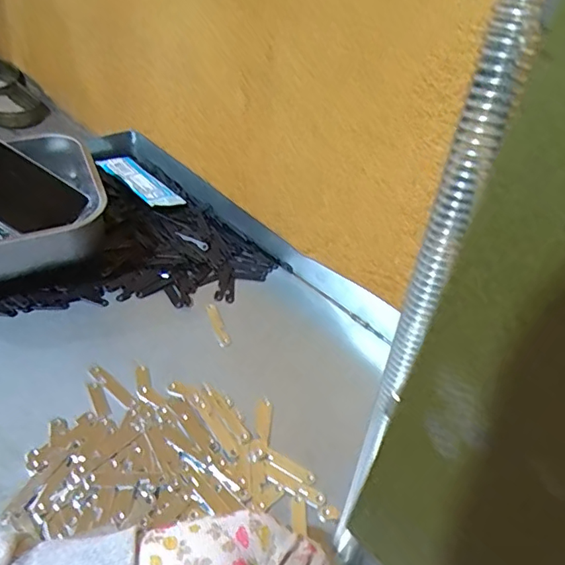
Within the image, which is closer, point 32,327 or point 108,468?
point 108,468

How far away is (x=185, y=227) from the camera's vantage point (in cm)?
57.2

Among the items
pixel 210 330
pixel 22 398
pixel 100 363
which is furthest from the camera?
pixel 210 330

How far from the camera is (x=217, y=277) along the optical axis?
529mm

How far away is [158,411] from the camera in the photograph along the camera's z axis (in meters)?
0.397

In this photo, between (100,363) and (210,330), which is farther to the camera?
(210,330)

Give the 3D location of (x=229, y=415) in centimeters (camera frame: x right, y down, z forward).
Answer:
(-4.1, 10.3, 40.5)

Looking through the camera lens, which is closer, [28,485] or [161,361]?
[28,485]

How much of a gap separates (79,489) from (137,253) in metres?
0.240

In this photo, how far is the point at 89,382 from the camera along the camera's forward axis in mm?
408

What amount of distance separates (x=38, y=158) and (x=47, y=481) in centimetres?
36.1

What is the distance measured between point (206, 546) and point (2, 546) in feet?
0.301

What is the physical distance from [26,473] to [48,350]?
11.2cm

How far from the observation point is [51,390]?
0.394 meters

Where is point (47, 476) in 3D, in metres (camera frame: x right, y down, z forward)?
(-0.157, 0.130, 0.350)

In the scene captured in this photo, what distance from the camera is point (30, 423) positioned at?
371mm

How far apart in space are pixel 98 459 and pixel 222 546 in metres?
0.150

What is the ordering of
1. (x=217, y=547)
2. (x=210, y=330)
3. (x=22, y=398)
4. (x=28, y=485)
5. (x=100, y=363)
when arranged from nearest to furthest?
(x=217, y=547), (x=28, y=485), (x=22, y=398), (x=100, y=363), (x=210, y=330)

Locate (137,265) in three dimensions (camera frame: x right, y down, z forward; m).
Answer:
(-0.142, -0.017, 0.518)

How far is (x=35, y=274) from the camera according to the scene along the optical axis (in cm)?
48.0

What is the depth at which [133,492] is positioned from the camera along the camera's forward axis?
0.349 metres

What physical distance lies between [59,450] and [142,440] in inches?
2.19

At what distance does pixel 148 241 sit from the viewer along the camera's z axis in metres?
0.541
